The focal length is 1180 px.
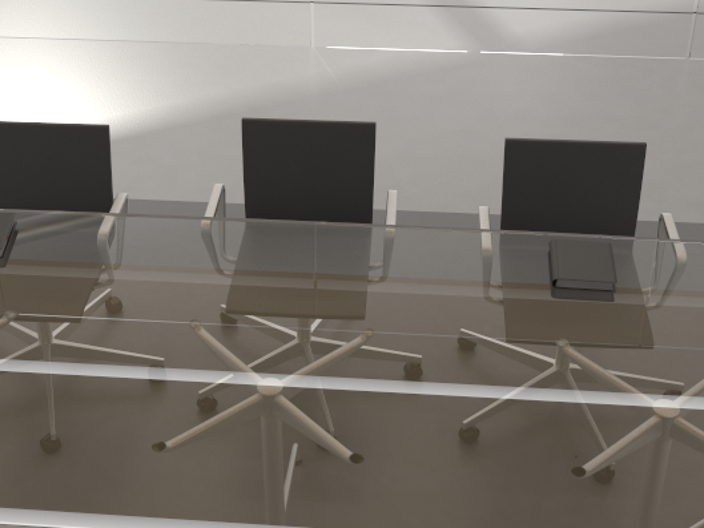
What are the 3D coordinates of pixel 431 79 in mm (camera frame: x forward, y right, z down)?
(5667, 386, -894)

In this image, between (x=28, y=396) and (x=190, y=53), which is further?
(x=190, y=53)

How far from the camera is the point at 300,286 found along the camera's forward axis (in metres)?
3.07

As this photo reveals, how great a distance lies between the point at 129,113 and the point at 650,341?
3.14m

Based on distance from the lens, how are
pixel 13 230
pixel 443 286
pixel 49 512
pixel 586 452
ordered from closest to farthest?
pixel 49 512 → pixel 586 452 → pixel 443 286 → pixel 13 230

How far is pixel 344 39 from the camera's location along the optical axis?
592 cm

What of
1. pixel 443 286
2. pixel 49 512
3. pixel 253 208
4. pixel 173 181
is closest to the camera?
pixel 49 512

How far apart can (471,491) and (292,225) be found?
108 cm

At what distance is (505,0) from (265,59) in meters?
1.22

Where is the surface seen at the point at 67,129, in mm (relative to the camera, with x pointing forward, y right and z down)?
(3621, -884, -416)

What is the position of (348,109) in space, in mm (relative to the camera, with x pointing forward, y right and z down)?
(5406, -19, -712)

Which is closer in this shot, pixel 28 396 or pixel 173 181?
pixel 28 396

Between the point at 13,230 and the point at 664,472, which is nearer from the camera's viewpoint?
the point at 664,472

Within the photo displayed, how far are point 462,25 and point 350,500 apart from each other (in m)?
3.80

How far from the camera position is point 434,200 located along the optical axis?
4774mm

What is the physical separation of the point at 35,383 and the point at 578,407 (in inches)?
49.1

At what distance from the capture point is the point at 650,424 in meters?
2.66

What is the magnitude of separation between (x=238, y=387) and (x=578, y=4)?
3.63 meters

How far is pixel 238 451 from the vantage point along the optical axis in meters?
2.58

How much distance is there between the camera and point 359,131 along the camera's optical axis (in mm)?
3641

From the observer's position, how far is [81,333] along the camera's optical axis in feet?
9.54

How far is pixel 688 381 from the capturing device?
2.78 meters

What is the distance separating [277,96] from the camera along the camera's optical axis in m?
5.51
